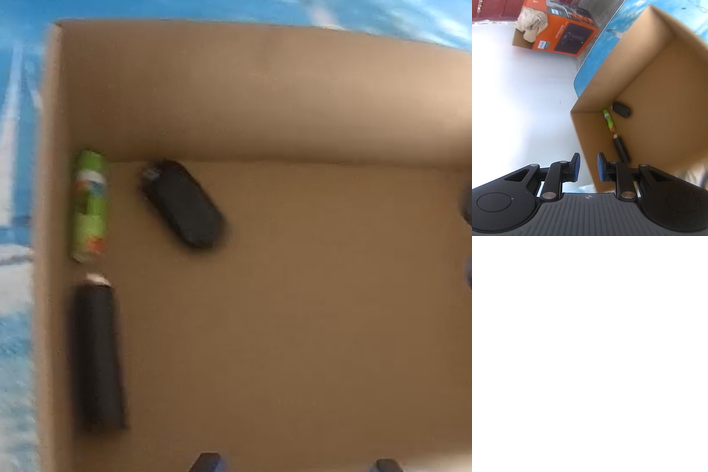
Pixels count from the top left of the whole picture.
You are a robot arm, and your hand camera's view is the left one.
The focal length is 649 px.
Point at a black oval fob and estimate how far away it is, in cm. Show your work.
Location: (182, 202)
Edges: (162, 224), (204, 189)
Apparent size = sqrt((204 - 162)^2 + (224 - 189)^2) = 55 px
Actual size: about 3.1 cm
Distance from the camera = focal length * actual size / apparent size = 649 * 3.1 / 55 = 36.6 cm
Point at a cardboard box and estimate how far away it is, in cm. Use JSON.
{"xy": [383, 98], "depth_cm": 35.2}
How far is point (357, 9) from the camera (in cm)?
48.0
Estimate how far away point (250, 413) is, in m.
0.324
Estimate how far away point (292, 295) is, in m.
0.359
